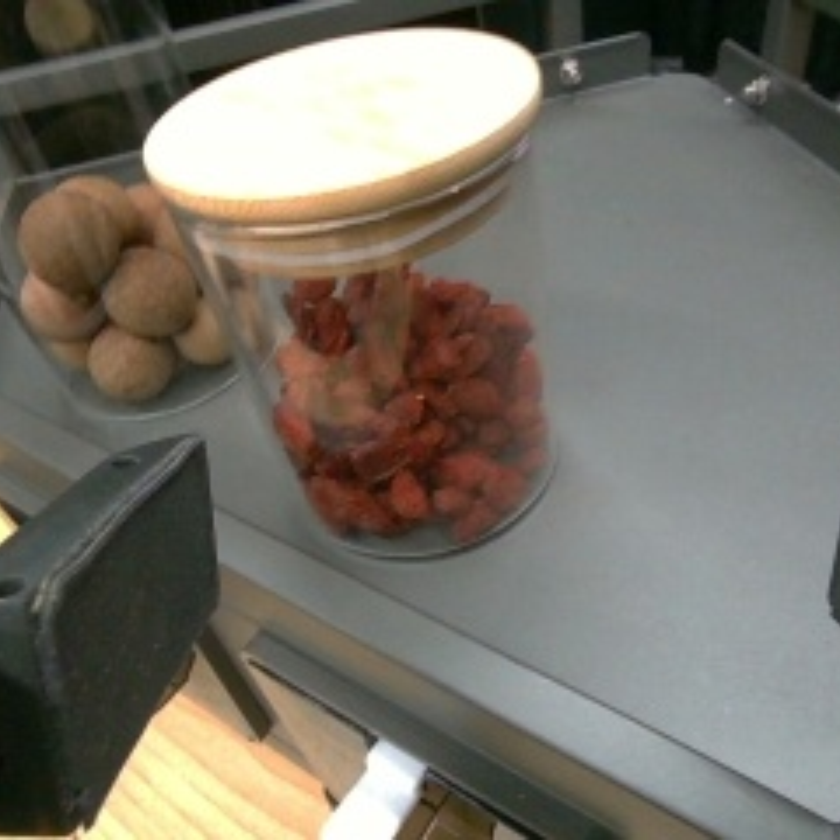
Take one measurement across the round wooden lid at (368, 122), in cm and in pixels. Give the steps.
Real span ~ 6.2 cm
Edge pixels: (145, 167), (536, 89)
Span in pixels = sqrt((536 - 145)**2 + (167 - 89)**2) = 399 px
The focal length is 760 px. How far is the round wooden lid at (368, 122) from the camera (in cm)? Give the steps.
Depth = focal length * real span / span in pixels = 760 * 6.2 / 399 = 11.8 cm
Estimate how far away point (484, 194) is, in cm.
11.6
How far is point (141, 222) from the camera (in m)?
0.182
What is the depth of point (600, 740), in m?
0.111
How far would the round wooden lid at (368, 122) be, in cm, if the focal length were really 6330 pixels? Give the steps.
Depth = focal length * real span / span in pixels = 6330 * 6.2 / 399 = 98.4 cm
